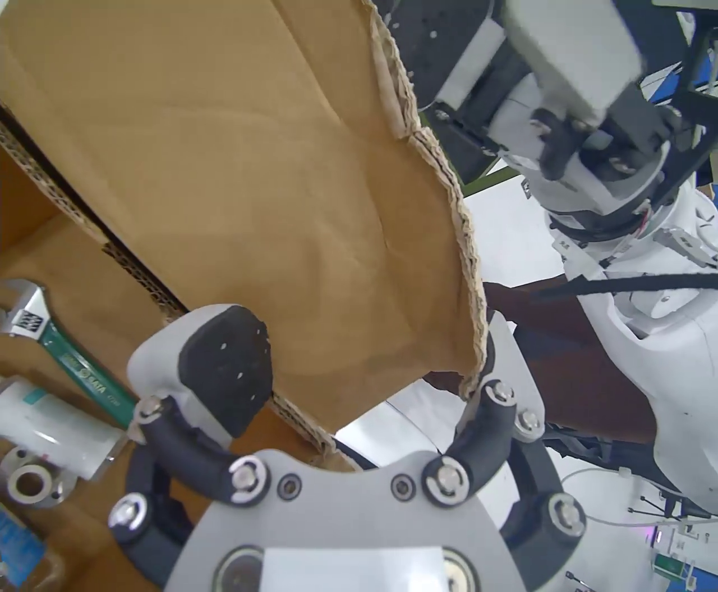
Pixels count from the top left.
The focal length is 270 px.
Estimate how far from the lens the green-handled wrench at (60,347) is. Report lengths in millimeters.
Looks like 198 mm.

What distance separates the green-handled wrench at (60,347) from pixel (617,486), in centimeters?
247.8 cm or so.

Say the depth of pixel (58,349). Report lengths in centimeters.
Estimated at 19.7 cm.

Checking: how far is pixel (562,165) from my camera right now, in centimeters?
10.4 cm from the camera.

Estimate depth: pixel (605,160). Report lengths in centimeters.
I'd say 10.3 cm.

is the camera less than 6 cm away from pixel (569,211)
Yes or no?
no

